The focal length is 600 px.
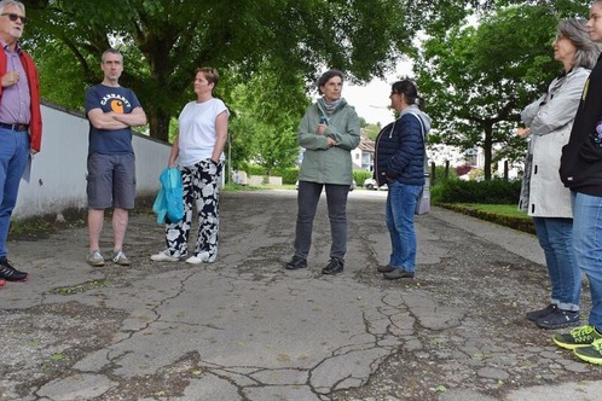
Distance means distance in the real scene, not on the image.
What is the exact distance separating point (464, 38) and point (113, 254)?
21.0 meters

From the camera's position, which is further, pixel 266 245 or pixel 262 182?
pixel 262 182

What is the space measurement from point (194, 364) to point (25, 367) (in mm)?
777

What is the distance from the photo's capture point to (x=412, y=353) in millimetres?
3262

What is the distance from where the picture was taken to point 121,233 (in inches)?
230

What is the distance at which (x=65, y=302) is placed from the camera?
416 centimetres

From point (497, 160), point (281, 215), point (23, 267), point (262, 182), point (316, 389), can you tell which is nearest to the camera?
point (316, 389)

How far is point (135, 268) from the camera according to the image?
220 inches

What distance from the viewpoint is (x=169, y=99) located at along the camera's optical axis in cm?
1807

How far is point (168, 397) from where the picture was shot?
2550 millimetres

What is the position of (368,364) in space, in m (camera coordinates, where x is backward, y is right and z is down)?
(-3.06, 0.35, 0.85)

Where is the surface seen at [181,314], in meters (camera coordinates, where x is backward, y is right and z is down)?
(-3.96, -0.79, 0.76)

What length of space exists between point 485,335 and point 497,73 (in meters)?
17.8

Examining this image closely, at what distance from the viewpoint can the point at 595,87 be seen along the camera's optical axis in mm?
3130

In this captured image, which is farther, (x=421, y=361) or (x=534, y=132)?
(x=534, y=132)

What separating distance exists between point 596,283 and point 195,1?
10373mm

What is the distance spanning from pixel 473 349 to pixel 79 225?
7.27 m

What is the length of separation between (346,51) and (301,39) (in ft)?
9.18

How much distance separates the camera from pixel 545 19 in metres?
13.5

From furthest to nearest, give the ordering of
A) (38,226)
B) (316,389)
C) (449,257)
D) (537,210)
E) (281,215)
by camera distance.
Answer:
(281,215), (38,226), (449,257), (537,210), (316,389)

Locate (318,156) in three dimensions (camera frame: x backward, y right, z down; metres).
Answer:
(-5.68, 0.17, -0.42)

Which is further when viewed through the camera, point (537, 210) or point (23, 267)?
point (23, 267)

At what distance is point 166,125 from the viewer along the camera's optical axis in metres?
19.5
